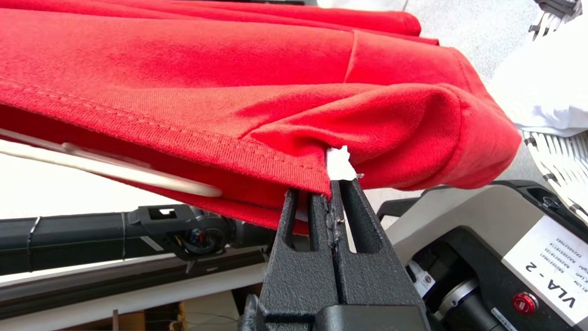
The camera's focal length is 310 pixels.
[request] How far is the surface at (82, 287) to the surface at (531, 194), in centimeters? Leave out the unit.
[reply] 121.7
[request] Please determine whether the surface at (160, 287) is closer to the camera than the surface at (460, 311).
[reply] nope
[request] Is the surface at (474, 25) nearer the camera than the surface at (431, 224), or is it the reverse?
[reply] surface at (431, 224)
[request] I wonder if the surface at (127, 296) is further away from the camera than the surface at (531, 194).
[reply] yep
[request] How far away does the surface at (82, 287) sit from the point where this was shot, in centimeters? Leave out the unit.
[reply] 98.8
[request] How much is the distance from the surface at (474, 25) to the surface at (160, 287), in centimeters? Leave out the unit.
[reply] 126.2
